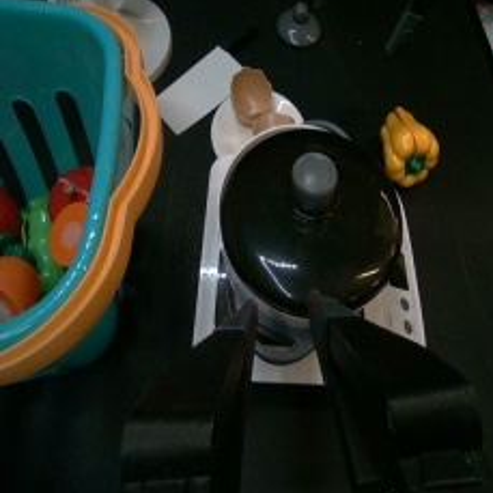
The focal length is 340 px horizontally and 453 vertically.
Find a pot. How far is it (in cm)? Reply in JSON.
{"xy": [304, 209], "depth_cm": 19.8}
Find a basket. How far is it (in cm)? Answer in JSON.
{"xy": [67, 97], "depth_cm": 25.4}
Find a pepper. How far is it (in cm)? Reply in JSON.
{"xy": [410, 149], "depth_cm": 32.3}
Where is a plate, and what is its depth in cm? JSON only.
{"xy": [229, 136], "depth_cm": 35.5}
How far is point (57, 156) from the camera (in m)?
0.274
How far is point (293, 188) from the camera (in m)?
0.197
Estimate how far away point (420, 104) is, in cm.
41.2
